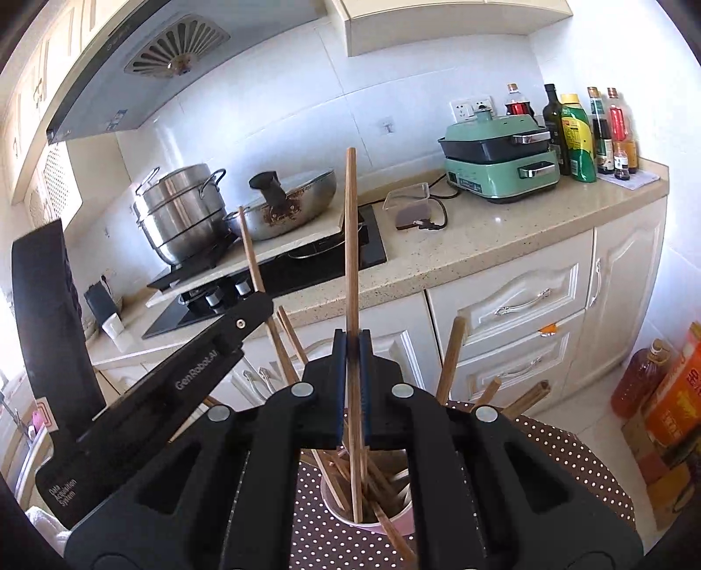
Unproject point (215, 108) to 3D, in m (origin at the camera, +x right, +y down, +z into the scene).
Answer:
(-0.515, -0.606, 0.782)

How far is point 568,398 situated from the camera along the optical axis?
2.199 feet

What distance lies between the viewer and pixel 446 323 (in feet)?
1.59

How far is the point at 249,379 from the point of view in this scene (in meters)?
0.56

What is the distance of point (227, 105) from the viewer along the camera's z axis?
78.1cm

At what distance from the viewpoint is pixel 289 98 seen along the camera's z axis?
78.3 cm

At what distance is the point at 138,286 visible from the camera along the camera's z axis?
1.16 metres

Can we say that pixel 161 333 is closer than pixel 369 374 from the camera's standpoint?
No

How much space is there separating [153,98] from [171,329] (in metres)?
0.84

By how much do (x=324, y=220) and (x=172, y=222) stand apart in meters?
0.43

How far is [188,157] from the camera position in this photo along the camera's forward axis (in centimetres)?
86.5

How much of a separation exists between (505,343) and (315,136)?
84.6 centimetres

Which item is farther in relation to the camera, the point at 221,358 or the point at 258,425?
the point at 221,358

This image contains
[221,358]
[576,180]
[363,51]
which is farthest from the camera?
[363,51]

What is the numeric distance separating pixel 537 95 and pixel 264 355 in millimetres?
1275

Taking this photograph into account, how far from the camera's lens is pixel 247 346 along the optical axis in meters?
0.52

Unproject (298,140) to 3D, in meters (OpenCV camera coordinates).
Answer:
(-0.192, -0.452, 0.855)

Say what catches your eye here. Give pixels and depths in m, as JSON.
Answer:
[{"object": "green cooker", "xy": [500, 162], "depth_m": 0.483}, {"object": "kitchen counter", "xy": [482, 246], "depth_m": 0.425}]
